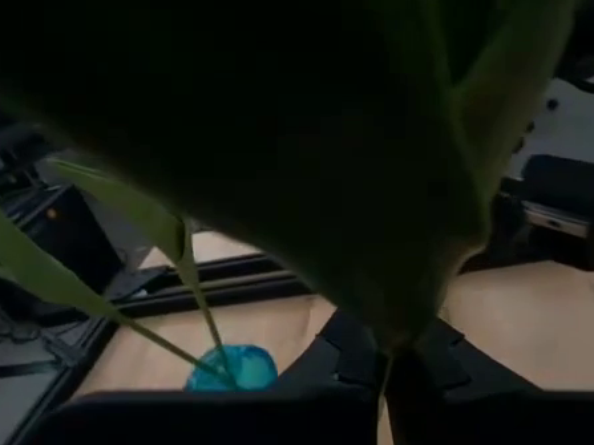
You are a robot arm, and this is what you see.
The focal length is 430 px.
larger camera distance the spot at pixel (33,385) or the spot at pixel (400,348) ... The spot at pixel (33,385)
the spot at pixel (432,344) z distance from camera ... 7.2 centimetres
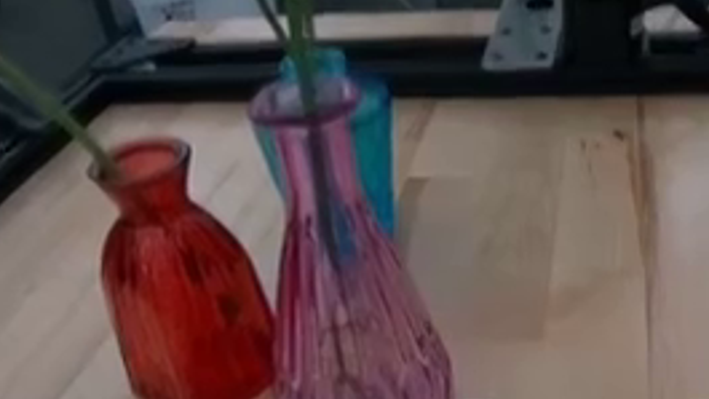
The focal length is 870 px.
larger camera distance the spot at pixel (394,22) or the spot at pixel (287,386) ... The spot at pixel (394,22)
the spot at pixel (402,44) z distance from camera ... 66.8 centimetres
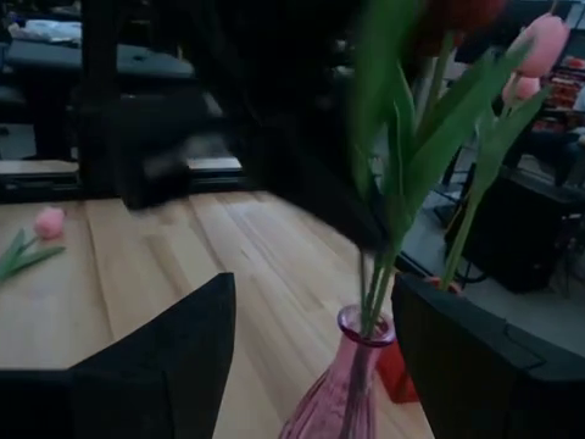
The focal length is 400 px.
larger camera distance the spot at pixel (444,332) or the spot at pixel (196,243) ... The spot at pixel (196,243)
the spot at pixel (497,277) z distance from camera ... 224.3 centimetres
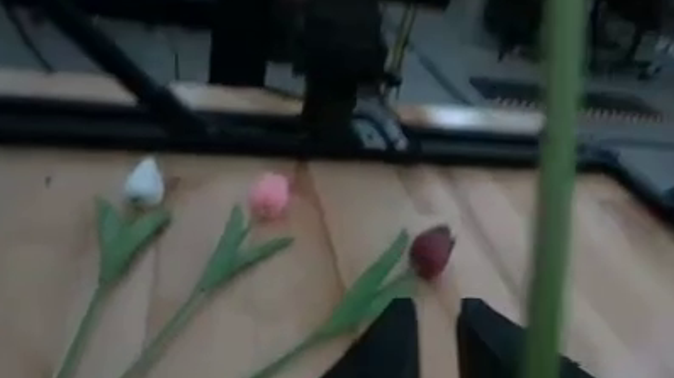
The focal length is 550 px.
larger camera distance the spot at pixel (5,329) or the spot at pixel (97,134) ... The spot at pixel (97,134)
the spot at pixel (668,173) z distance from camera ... 276.1 centimetres
